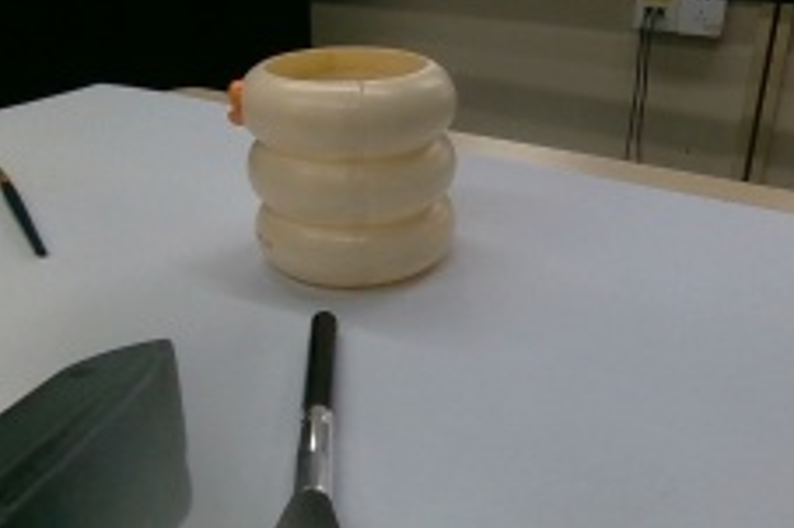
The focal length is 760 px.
**Question:** How wide do my fingers need to spread to hold the pot at (351,166)?
**Answer:** The breadth of the pot at (351,166) is about 96 millimetres.

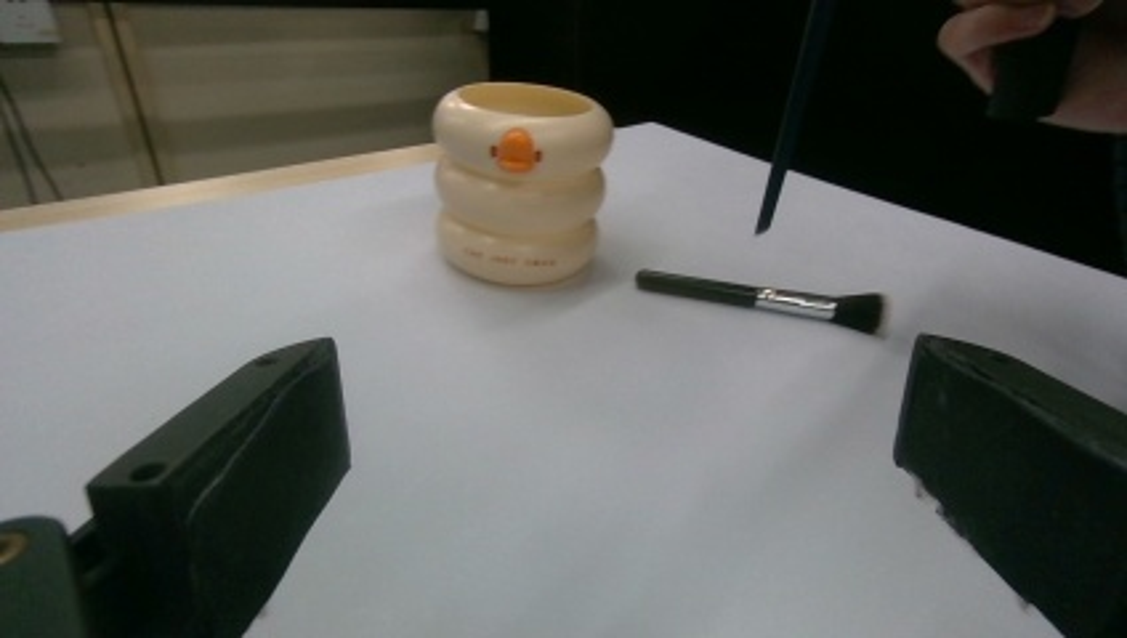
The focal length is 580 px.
**Question:** How wide do my fingers need to spread to hold the holder at (524,182)?
**Answer:** The breadth of the holder at (524,182) is about 97 millimetres.

